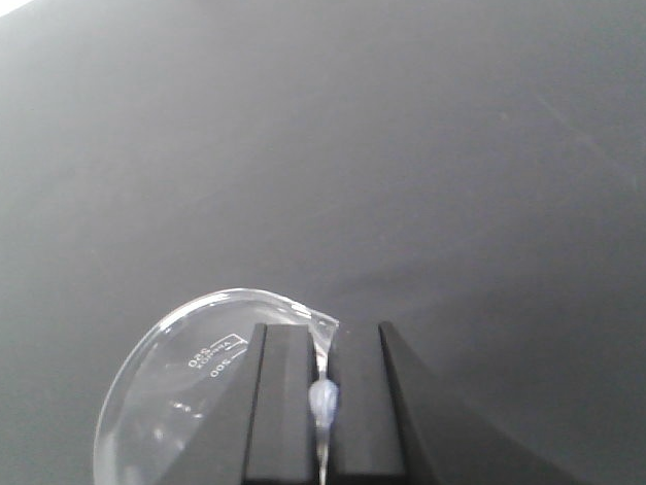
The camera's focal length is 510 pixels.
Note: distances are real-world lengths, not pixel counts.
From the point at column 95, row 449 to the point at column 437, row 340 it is 19 cm.
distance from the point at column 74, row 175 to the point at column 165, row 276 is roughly 14 cm
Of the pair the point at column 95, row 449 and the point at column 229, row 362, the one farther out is the point at column 95, row 449.
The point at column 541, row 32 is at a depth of 33 cm.
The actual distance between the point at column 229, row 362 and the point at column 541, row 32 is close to 30 cm.
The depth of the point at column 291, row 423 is 8 cm.
